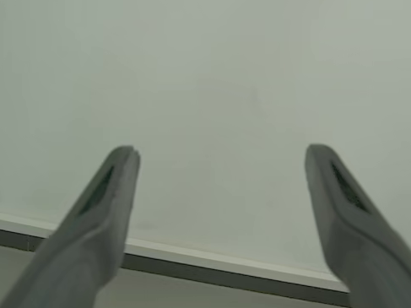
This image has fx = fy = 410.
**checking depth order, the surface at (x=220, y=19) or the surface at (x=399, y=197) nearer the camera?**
The surface at (x=220, y=19).

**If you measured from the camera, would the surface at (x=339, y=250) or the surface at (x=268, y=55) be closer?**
The surface at (x=339, y=250).

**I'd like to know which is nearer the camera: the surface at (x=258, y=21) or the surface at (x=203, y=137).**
The surface at (x=258, y=21).

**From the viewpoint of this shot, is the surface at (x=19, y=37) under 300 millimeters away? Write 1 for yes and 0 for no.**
0

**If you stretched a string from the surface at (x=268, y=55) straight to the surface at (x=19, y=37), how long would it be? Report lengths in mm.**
About 336 millimeters.

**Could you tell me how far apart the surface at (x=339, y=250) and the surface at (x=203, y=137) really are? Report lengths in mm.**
About 532 millimeters.

